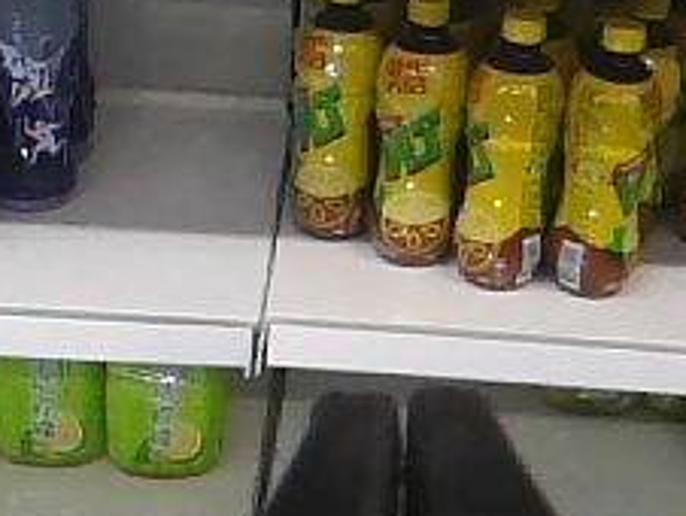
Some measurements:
- How far should the jaws open to grab the yellow label located at <335, 59> (centimetres)? Roughly is fine.
- 6 cm
- What distance separates the yellow label located at <335, 59> from the camera (centimetres)? Roughly is fine.
- 109 cm
